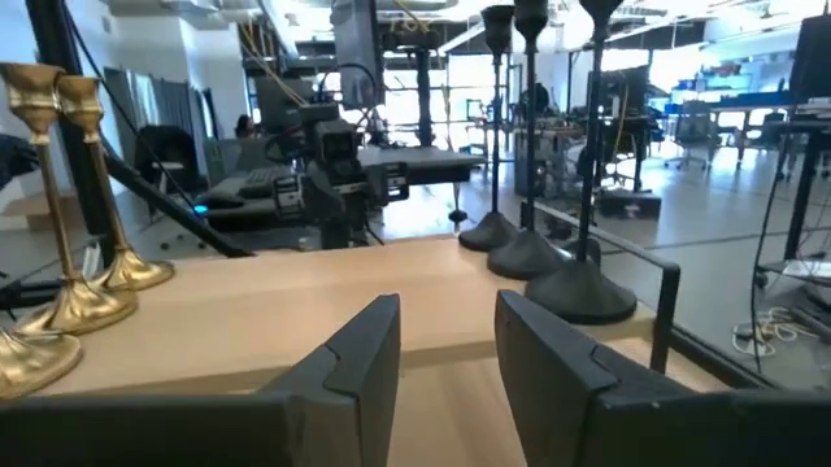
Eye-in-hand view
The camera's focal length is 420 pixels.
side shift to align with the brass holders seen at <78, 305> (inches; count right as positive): -8.9
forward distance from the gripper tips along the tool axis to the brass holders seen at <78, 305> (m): 0.138
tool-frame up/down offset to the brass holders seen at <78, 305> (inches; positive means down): 3.2
